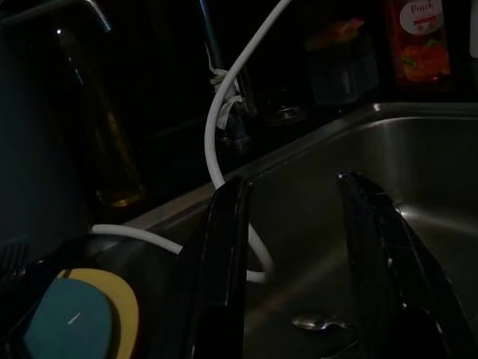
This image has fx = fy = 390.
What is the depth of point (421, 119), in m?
0.630
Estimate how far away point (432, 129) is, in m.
0.622
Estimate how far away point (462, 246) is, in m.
0.583
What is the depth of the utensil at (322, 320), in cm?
53.8
